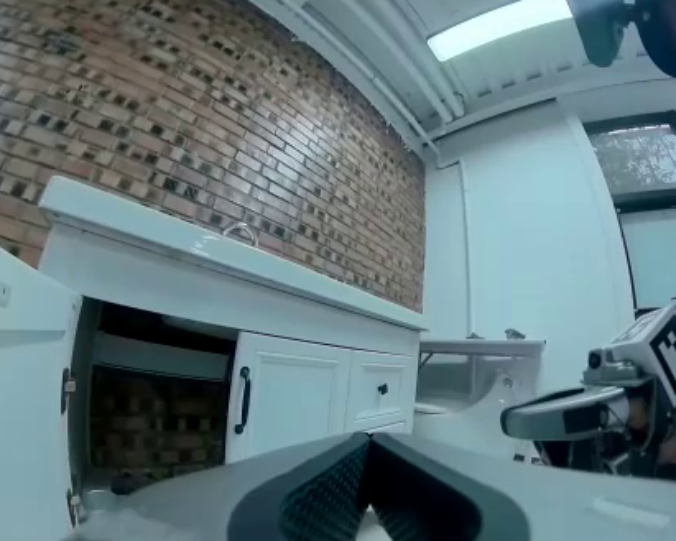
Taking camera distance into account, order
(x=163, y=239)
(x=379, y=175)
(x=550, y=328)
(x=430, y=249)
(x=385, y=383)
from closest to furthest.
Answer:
(x=163, y=239)
(x=385, y=383)
(x=550, y=328)
(x=379, y=175)
(x=430, y=249)

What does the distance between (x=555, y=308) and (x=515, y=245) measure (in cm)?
49.5

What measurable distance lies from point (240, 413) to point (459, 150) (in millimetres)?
2457

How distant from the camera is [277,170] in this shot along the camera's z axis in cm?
109.0

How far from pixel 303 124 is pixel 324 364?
1.22 m

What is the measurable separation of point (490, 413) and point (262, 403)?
96.4cm

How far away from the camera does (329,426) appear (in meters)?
0.53

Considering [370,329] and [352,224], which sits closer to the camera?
[370,329]

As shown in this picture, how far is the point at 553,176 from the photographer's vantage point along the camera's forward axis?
1368 mm

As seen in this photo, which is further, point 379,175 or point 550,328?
point 379,175

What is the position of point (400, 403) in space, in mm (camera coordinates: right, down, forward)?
(204, 439, 728)

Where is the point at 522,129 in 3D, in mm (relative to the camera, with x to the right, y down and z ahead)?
(1471, -1221, 1631)

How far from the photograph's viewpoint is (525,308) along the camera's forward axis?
1.28 m

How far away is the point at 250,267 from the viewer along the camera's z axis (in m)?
0.43

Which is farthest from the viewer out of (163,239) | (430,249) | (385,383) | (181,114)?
(430,249)

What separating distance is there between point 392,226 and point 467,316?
2.656ft

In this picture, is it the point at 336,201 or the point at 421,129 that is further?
the point at 421,129

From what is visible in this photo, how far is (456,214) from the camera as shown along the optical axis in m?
1.85

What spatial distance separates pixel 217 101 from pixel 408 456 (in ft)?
4.21

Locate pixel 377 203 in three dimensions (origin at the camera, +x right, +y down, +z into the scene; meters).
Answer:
(0.250, -0.439, 1.583)

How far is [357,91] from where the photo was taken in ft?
5.38

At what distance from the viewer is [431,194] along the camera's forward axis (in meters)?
2.08

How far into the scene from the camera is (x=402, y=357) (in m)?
0.77
